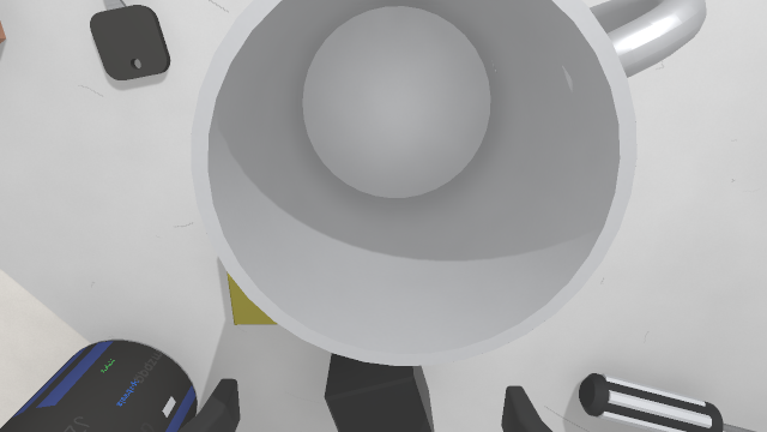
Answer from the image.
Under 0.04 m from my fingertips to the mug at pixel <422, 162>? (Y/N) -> N
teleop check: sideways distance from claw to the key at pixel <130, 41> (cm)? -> For the key at pixel <130, 41>: 9.2 cm to the left.
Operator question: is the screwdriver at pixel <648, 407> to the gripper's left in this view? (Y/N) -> N
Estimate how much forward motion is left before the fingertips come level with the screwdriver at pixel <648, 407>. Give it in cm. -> About 3.7 cm, forward only.
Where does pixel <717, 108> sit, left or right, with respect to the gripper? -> Right, no doubt.
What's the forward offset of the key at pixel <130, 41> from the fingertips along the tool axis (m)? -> Approx. 0.052 m.
